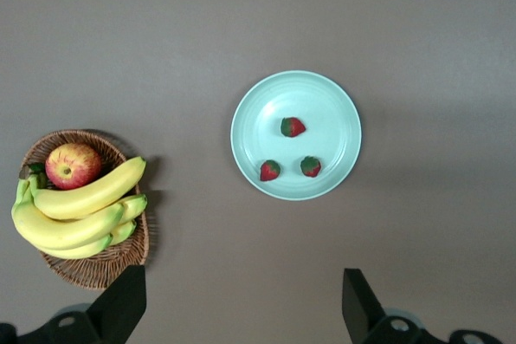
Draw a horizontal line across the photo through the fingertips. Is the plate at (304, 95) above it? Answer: yep
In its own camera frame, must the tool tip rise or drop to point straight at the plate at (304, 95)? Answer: up
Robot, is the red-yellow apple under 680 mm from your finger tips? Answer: yep
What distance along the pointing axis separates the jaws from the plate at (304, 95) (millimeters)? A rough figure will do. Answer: 364 mm
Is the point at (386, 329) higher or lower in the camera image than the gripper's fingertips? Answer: lower
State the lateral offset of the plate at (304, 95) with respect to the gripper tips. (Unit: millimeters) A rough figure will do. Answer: right 68 mm
